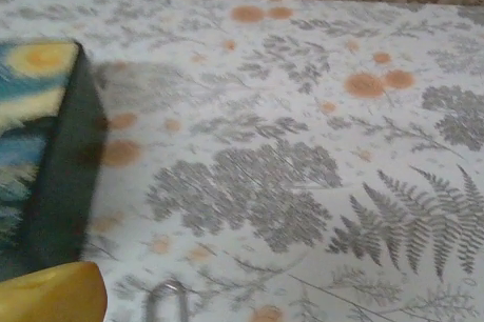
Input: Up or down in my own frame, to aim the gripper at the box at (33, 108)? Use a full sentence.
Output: In the gripper's frame, the vertical direction toward the box at (33, 108) is down.
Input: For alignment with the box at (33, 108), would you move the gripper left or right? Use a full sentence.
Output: Measured against the claw, the box at (33, 108) lies left.
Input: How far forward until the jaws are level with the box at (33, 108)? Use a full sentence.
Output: Depth-wise, along the approach, the box at (33, 108) lies in front of the fingers by 17.3 centimetres.
